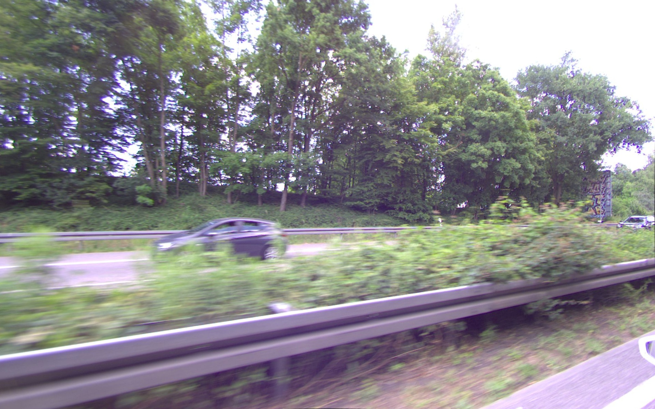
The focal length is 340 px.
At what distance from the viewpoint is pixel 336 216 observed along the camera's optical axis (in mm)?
23168

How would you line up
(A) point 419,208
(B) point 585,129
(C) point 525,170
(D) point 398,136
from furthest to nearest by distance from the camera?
1. (B) point 585,129
2. (C) point 525,170
3. (A) point 419,208
4. (D) point 398,136

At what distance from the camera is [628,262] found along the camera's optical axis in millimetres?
5260

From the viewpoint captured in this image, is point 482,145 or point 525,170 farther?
point 525,170

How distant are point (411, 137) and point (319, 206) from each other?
8090 mm

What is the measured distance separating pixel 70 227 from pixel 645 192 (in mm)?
75224

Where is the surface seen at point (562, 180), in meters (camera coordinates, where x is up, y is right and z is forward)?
(2.97, 27.15, 39.30)

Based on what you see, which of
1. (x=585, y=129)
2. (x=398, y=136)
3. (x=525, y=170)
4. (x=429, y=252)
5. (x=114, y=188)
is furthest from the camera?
(x=585, y=129)

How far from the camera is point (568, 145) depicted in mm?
32164

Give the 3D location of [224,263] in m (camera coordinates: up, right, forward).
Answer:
(-1.69, -3.26, 10.36)

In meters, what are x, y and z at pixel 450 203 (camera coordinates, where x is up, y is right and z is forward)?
(0.25, 10.16, 28.28)

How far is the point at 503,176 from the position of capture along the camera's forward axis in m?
32.3

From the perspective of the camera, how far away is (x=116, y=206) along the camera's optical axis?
17229mm

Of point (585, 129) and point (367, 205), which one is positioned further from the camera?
point (585, 129)

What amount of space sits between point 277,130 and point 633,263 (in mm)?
18846

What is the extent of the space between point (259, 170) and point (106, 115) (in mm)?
9934

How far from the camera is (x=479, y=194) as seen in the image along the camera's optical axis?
30.1 meters

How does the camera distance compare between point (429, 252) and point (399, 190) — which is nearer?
point (429, 252)

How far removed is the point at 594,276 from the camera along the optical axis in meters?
4.70

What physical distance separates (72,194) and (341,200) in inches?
637

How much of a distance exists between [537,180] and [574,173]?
510 centimetres

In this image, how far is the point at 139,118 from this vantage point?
58.1 feet

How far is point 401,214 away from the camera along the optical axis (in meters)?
25.2
